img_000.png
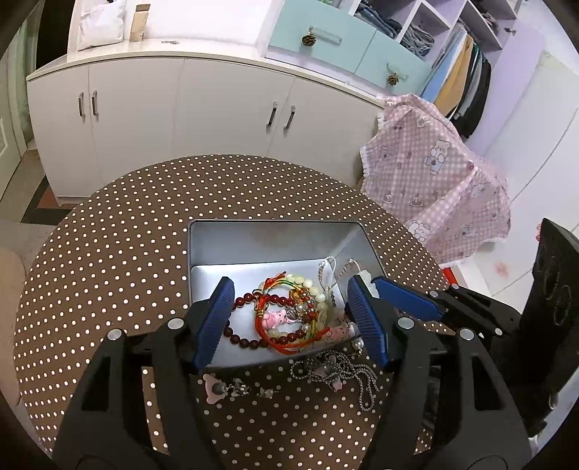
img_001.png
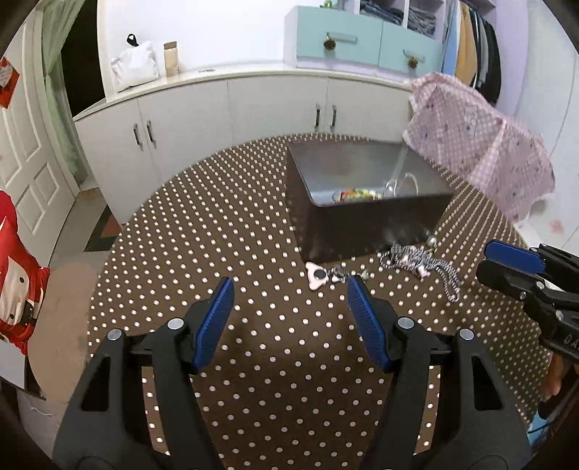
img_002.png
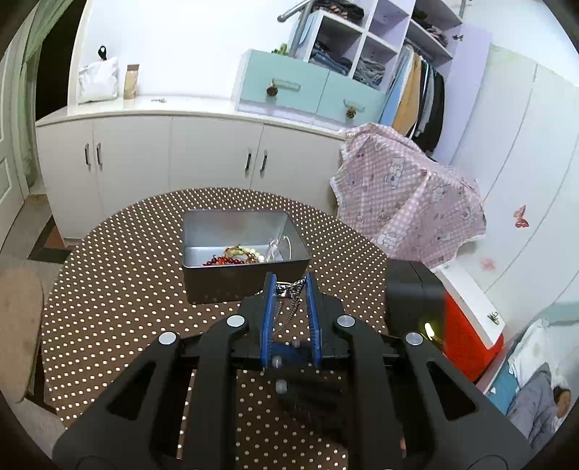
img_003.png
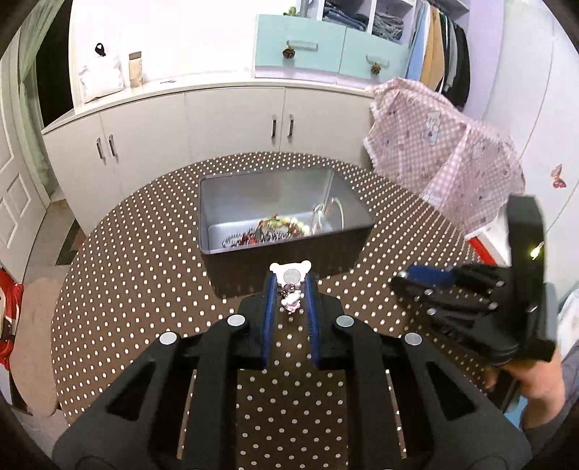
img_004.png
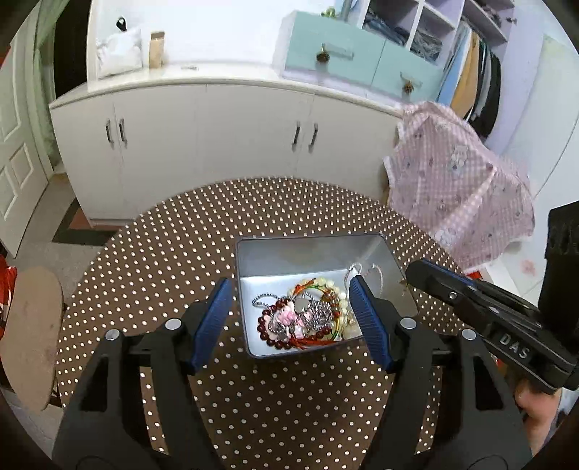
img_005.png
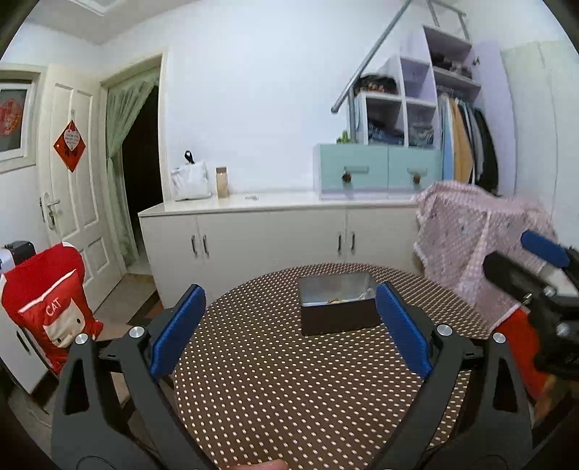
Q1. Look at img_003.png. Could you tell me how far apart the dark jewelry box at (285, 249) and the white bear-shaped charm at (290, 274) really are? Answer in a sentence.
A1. Between the dark jewelry box at (285, 249) and the white bear-shaped charm at (290, 274), the distance is 3.8 centimeters.

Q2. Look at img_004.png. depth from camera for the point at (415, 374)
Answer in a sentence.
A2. In camera coordinates, the point at (415, 374) has a depth of 4.7 centimeters.

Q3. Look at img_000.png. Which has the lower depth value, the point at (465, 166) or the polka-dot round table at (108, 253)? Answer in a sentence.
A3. Of the polka-dot round table at (108, 253) and the point at (465, 166), the one nearer the lens is the polka-dot round table at (108, 253).

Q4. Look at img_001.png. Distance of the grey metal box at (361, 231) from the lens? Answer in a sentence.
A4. From the lens, the grey metal box at (361, 231) is about 16.8 centimeters away.

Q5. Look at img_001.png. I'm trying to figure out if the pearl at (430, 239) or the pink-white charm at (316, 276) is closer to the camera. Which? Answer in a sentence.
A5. The nearer to the camera, of the pearl at (430, 239) and the pink-white charm at (316, 276), is the pink-white charm.

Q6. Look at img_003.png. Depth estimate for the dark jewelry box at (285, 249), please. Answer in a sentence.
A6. The range from the camera to the dark jewelry box at (285, 249) is 16.2 centimeters.

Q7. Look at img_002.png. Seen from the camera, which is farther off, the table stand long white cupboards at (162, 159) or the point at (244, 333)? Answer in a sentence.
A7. Between the table stand long white cupboards at (162, 159) and the point at (244, 333), the object deeper in the scene is the table stand long white cupboards at (162, 159).

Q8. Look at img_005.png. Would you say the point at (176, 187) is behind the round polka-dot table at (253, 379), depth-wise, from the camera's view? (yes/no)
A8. yes

